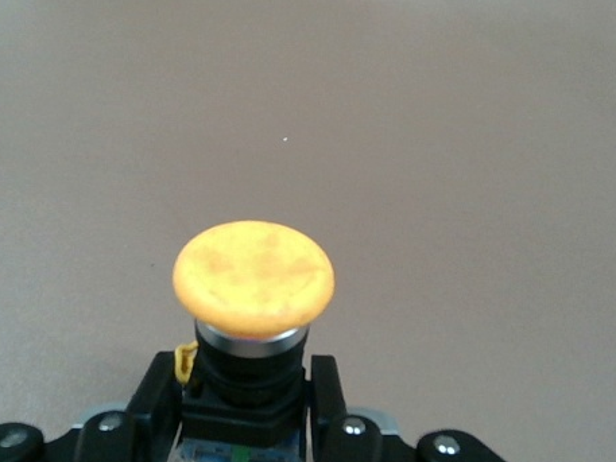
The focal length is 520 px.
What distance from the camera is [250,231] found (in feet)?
0.44

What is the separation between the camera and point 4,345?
0.667 ft

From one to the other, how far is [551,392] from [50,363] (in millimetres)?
191

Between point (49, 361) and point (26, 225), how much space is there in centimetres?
7.9

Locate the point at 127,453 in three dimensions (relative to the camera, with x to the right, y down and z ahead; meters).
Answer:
(-0.038, 0.046, 0.108)

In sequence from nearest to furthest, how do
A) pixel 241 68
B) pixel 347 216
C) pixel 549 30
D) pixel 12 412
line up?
pixel 12 412, pixel 347 216, pixel 241 68, pixel 549 30

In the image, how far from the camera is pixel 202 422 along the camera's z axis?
134mm

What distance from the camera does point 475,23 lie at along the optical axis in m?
0.39

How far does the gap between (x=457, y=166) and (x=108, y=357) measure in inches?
7.72

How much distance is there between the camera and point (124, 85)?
325 mm

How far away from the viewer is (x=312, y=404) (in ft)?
0.47

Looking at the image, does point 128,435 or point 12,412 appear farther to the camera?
point 12,412

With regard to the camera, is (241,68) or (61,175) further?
(241,68)

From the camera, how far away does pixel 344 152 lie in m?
0.29

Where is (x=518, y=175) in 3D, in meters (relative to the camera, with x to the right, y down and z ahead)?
(0.110, -0.029, 0.279)

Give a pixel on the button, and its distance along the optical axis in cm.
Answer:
[251, 284], 12.0 cm

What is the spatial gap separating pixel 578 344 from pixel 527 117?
150 millimetres

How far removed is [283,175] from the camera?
27.4cm
